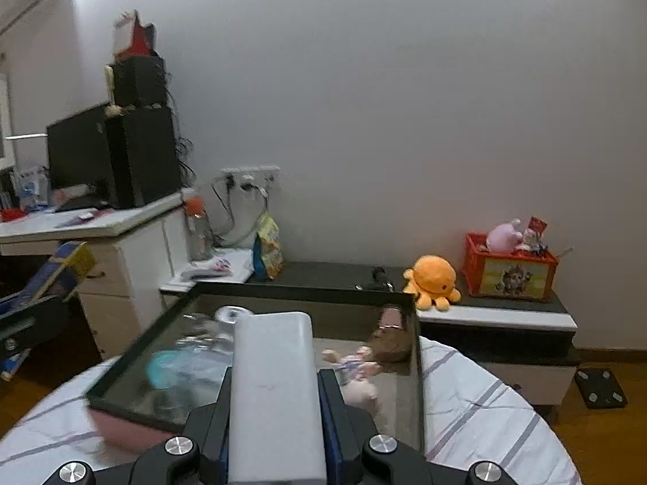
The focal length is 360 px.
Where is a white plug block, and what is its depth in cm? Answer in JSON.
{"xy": [276, 419], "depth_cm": 8.3}
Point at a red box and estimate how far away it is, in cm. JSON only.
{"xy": [506, 277], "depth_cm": 100.8}
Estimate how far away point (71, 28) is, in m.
1.262
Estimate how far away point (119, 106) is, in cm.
107.7
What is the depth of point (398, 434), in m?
0.270
